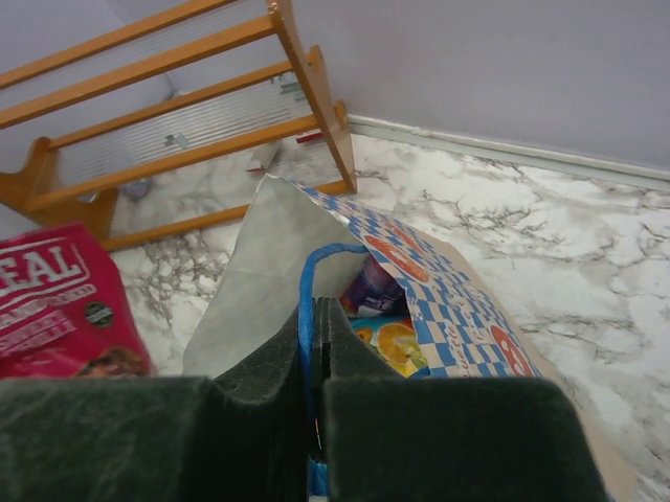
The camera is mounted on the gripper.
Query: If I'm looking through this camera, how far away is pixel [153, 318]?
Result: 64.4 centimeters
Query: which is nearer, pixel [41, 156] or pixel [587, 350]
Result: Pixel [587, 350]
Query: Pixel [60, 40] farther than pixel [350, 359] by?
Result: 64.4 centimeters
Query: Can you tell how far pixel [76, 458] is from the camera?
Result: 3.0 centimeters
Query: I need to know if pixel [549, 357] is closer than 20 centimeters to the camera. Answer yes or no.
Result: No
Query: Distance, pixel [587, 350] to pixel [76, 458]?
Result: 52.0 centimeters
